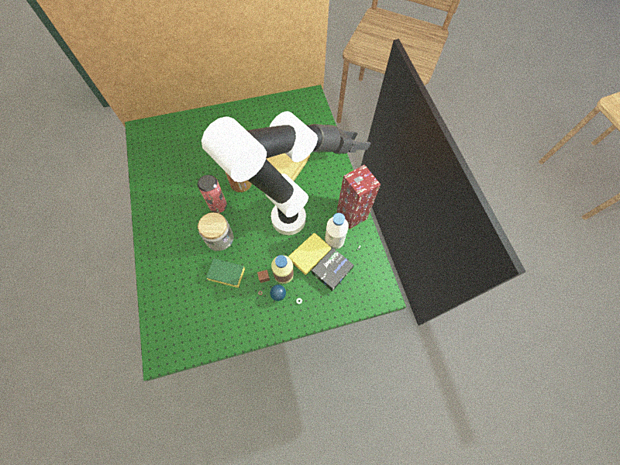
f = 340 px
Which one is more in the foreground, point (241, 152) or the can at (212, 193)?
The closer one is point (241, 152).
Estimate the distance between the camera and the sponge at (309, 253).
Estimated at 94.9 centimetres.
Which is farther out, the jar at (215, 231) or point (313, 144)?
The jar at (215, 231) is farther.
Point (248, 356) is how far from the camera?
Approximately 152.6 centimetres.
